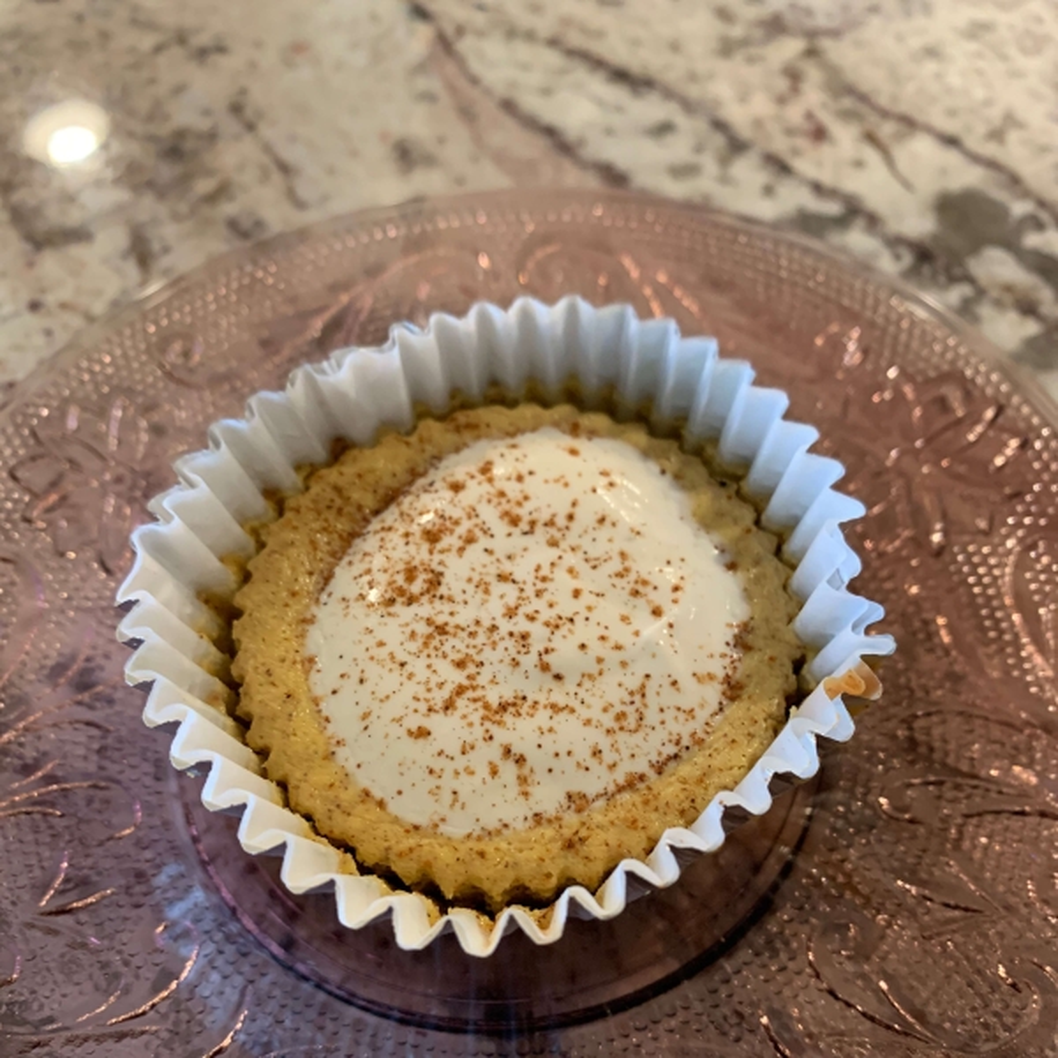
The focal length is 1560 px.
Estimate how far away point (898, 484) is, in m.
0.160
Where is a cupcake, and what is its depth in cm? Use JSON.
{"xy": [501, 616], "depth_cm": 14.1}
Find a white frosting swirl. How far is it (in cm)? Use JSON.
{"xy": [522, 633], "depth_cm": 14.0}
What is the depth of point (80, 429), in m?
0.163
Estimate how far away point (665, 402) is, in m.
0.156
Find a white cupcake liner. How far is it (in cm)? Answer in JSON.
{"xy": [388, 404], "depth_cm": 15.5}
